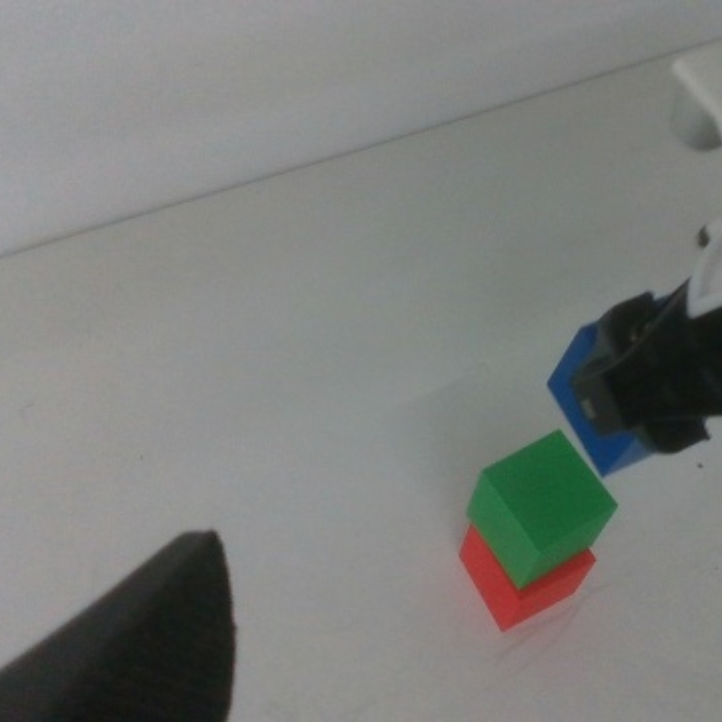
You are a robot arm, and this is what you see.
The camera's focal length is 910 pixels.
Is the fingertip distance to the blue cube at <576, 378> shorter than 50cm?
A: No
B: Yes
Answer: B
How far must the arm move sideways so the gripper is aligned with the green cube at <542, 506>?
A: left by 2.3cm
B: right by 2.3cm
Answer: B
how far r the fingers from the red cube at <506, 596>
A: 37.3cm
B: 66.3cm
Answer: A
